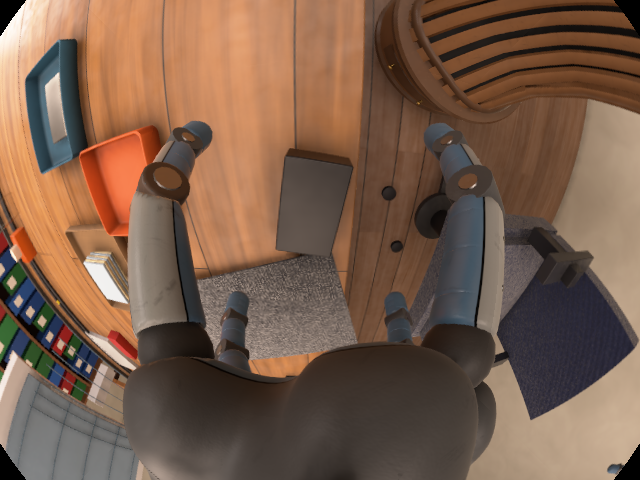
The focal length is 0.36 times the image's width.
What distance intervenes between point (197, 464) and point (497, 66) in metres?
0.79

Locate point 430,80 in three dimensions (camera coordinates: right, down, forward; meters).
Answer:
(0.340, -0.490, 0.525)

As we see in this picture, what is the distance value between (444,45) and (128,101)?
28.63 inches

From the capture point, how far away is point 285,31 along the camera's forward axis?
14.5 centimetres

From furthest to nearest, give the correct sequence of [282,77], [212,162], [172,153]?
[212,162] > [282,77] > [172,153]

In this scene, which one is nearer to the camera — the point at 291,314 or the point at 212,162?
the point at 212,162

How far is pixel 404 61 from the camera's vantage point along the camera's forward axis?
0.50 m

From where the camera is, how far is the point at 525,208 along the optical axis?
3.556 ft

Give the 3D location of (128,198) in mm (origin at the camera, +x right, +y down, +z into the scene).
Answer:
(-265, -57, 235)

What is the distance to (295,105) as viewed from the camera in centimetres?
19.0

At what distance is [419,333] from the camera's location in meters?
0.78

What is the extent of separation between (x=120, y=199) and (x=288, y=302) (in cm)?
30.1

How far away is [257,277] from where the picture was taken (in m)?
0.31

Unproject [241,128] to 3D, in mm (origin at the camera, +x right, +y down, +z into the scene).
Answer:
(-79, -112, 201)

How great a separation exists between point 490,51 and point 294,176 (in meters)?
0.66

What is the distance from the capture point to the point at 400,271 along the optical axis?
1372mm

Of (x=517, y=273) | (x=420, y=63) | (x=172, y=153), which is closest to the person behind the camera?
(x=172, y=153)

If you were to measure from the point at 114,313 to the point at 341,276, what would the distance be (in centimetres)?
62.0

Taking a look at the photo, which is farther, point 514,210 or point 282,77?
point 514,210

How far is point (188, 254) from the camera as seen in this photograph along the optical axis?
65 millimetres

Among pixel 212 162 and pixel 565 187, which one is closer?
pixel 212 162

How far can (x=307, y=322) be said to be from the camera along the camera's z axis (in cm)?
37.8

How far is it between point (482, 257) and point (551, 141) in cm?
169.1
